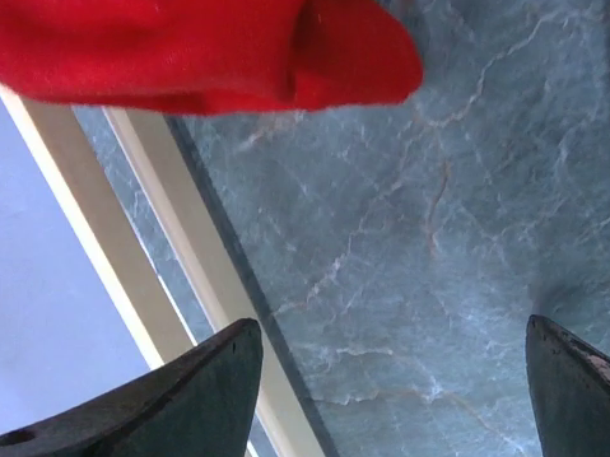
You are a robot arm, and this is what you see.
[request] point (54,7) vs point (330,239), which is further away
[reply] point (330,239)
[request] point (54,367) vs point (248,43), which is further away
[reply] point (54,367)
[request] point (3,329) vs point (466,92), which is further away
[reply] point (3,329)
[request] I'd like the distance from the camera to point (237,289). (in centimeters) Round it. Leave out the unit.
[reply] 21
